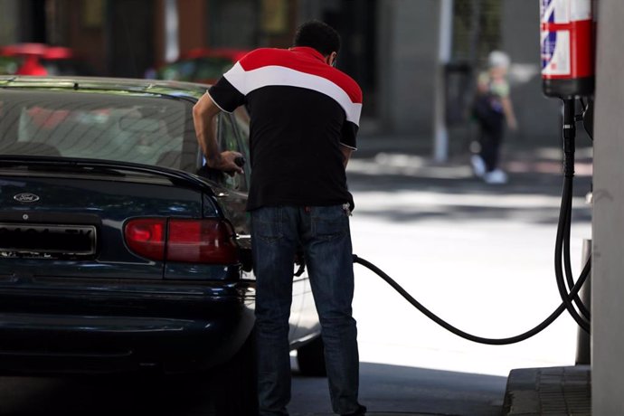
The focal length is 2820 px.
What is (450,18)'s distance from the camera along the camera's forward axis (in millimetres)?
46656

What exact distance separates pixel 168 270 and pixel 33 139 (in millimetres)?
1647

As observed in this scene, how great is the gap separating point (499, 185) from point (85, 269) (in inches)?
1139

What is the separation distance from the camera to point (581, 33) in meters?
8.93

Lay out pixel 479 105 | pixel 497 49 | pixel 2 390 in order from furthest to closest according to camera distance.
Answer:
pixel 497 49 → pixel 479 105 → pixel 2 390

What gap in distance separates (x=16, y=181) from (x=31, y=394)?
2.76 meters

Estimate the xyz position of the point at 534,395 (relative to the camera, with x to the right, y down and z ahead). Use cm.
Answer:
(99, 83, 1255)

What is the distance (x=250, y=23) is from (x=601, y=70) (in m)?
56.6

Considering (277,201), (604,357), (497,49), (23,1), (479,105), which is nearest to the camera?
(604,357)

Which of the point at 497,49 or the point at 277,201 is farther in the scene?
the point at 497,49

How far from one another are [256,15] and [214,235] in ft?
178

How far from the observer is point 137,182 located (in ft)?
35.7

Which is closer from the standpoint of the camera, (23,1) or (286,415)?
(286,415)

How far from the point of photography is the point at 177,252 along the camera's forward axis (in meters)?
10.8

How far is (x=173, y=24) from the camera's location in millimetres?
55937

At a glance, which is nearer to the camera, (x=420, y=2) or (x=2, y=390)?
(x=2, y=390)

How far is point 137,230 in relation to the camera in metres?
10.8

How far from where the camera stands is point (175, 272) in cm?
1073

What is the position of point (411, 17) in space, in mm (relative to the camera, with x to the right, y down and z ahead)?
(2056, -3951, 58531)

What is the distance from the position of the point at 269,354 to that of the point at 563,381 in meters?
2.65

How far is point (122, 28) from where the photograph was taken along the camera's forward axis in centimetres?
6831

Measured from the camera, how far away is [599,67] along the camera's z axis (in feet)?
28.6

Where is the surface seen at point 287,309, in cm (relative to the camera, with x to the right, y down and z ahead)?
(-10, 40, 1096)
